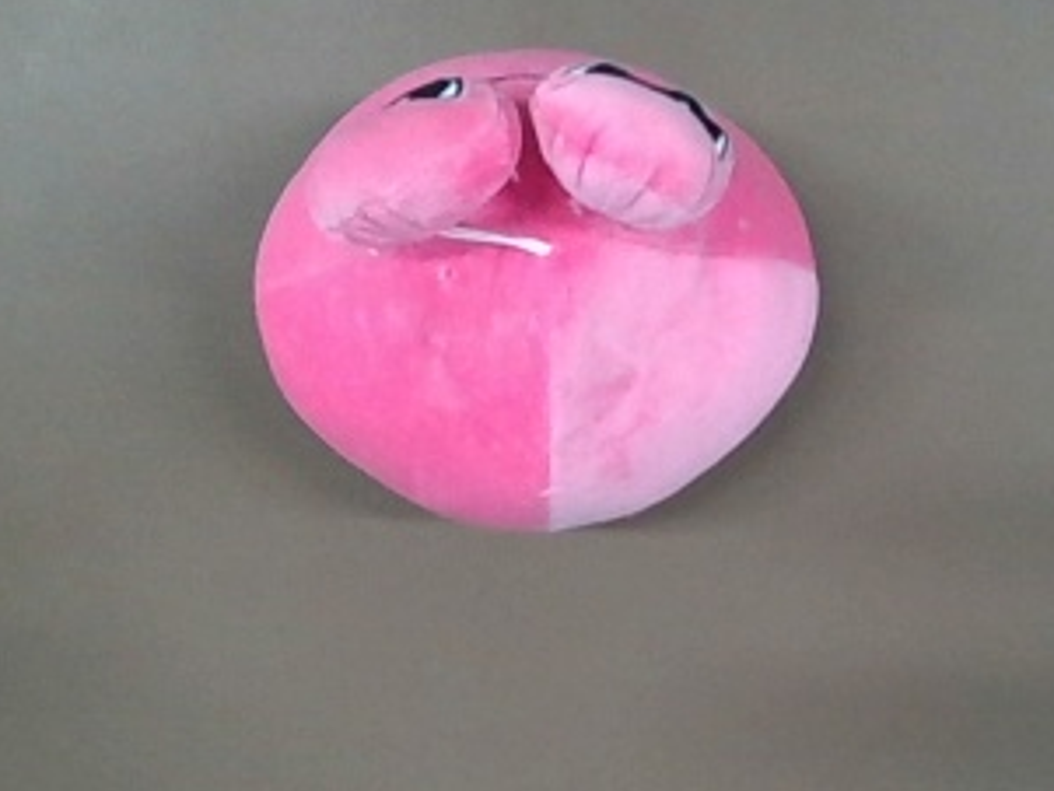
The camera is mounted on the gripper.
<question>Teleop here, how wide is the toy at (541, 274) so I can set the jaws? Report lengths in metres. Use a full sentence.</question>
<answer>The true width of the toy at (541, 274) is 0.163 metres.</answer>
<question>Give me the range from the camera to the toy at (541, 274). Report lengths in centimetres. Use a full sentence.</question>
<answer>The toy at (541, 274) has a depth from the camera of 38.7 centimetres.</answer>
